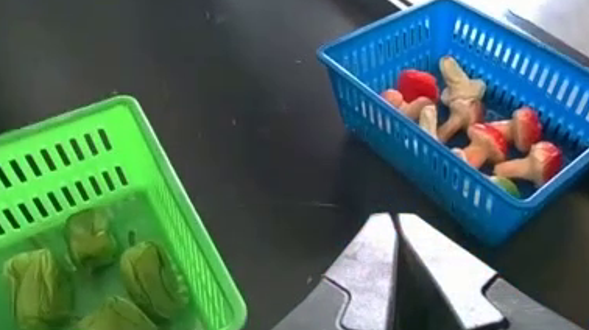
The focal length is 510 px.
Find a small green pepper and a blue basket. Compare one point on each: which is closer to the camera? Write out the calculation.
Small green pepper: pixel (155, 285), depth ≈ 23.3 cm
Blue basket: pixel (588, 109), depth ≈ 29.3 cm
Comparison: 23.3 < 29.3
Closer: small green pepper
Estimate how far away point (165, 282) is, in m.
0.237
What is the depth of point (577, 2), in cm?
221.8
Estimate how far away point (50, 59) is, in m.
0.389
